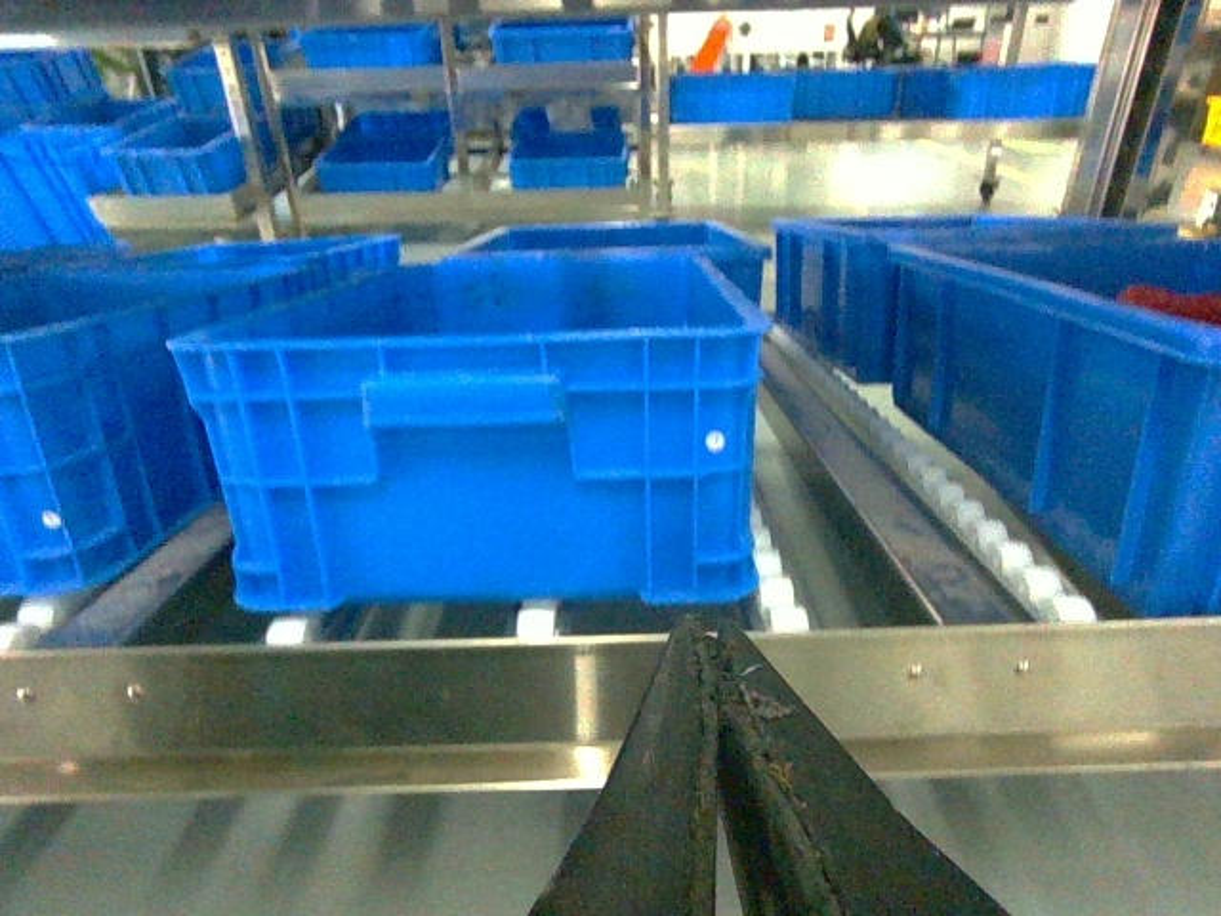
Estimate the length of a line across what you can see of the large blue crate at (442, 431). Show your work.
True size: about 29.5 cm
Opposite edges: (208, 436), (752, 425)
Size in the image = sqrt((752 - 208)^2 + (436 - 425)^2) = 544 px
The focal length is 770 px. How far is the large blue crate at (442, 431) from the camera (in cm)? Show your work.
Distance = focal length * true size / size in the image = 770 * 29.5 / 544 = 41.8 cm
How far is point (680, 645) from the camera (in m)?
0.091
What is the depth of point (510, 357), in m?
0.386
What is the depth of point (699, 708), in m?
0.079
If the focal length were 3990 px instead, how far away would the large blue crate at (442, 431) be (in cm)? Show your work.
Distance = focal length * true size / size in the image = 3990 * 29.5 / 544 = 216.4 cm
